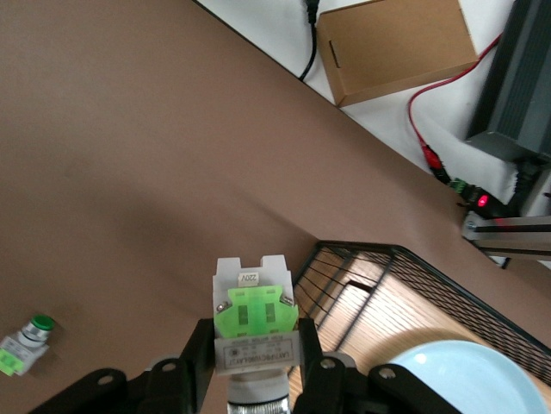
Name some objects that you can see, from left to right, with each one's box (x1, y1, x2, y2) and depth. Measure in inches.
black wire basket: [294, 242, 551, 386], 11.8 in
brown cardboard box: [318, 0, 477, 107], 17.5 in
light blue plate: [390, 341, 548, 414], 11.7 in

